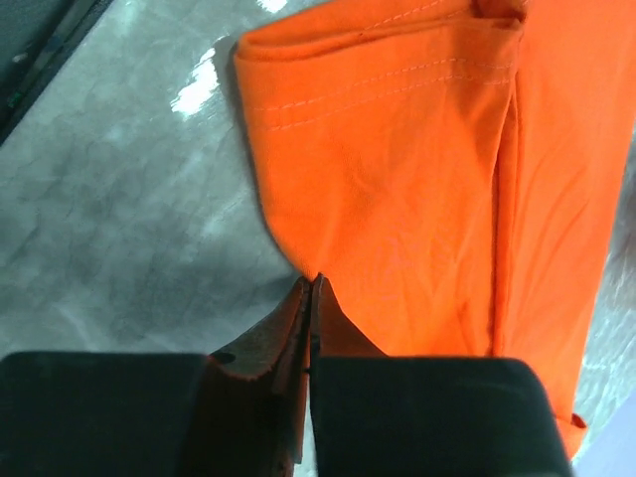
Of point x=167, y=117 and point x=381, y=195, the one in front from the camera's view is point x=167, y=117.
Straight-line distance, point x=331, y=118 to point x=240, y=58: 3.4 centimetres.
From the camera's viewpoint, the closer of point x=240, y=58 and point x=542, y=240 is point x=240, y=58.
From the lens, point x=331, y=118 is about 12.6 centimetres away.
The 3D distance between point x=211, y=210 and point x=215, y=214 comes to 0.2 centimetres.
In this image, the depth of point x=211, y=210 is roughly 12.1 centimetres.
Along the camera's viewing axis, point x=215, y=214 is 12.3 centimetres out.
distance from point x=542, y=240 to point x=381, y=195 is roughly 13.2 centimetres
